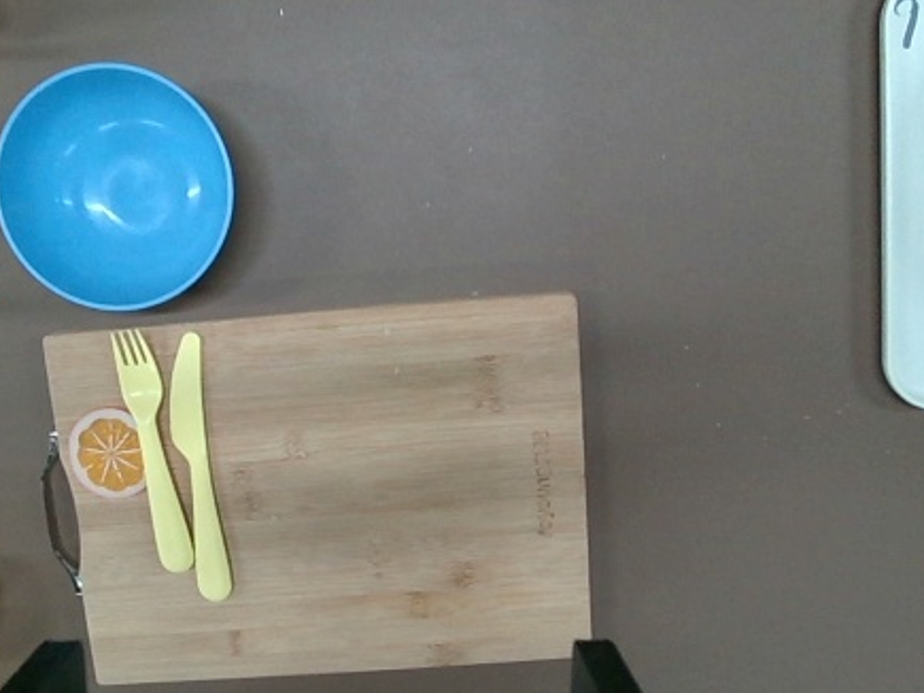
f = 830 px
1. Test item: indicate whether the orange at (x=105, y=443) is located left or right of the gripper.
Left, as far as I can tell.
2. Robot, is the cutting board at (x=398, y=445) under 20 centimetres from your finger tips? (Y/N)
N.
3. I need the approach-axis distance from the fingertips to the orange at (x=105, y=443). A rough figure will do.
Approx. 0.35 metres.
